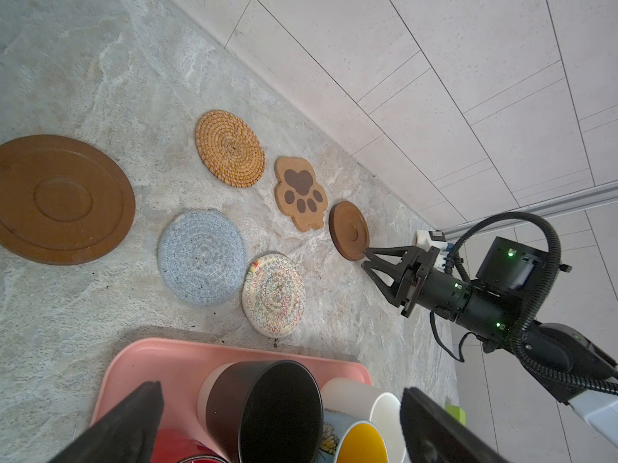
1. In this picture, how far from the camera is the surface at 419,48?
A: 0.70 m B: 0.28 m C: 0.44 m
C: 0.44 m
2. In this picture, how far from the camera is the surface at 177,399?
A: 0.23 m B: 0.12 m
A: 0.23 m
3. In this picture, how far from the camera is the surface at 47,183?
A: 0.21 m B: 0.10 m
A: 0.21 m
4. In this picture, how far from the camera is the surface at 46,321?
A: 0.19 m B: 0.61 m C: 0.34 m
A: 0.19 m
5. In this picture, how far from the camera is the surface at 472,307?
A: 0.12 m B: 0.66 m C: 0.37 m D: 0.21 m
C: 0.37 m
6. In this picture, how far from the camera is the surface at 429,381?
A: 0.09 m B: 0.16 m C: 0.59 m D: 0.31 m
C: 0.59 m
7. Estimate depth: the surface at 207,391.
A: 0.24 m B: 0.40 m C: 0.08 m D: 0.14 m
A: 0.24 m
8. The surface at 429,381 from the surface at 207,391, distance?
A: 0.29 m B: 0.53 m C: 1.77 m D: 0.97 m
B: 0.53 m
